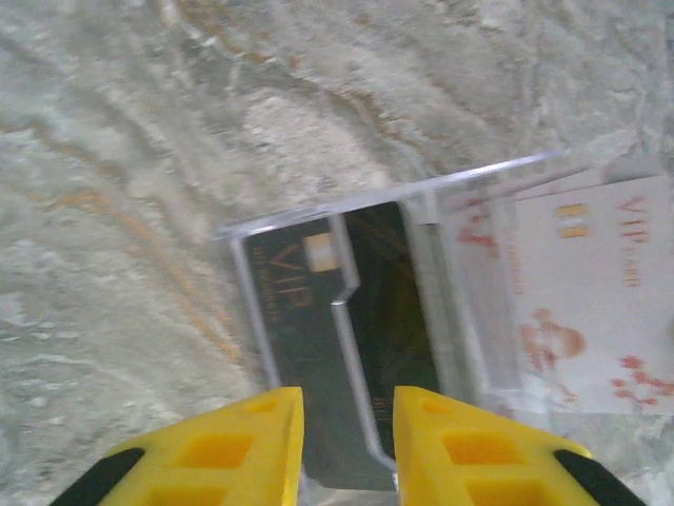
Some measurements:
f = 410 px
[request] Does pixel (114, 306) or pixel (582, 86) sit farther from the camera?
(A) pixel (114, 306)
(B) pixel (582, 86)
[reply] (B) pixel (582, 86)
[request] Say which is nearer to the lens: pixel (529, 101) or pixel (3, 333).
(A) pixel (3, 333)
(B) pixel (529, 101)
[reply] (A) pixel (3, 333)
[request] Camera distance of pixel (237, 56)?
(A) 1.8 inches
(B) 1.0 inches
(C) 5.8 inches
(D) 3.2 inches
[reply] (C) 5.8 inches
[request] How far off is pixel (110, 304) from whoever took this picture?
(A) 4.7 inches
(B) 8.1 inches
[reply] (A) 4.7 inches
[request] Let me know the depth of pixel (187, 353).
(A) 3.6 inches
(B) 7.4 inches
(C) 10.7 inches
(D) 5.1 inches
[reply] (D) 5.1 inches
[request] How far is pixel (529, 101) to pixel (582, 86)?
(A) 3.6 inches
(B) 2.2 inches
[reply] (A) 3.6 inches
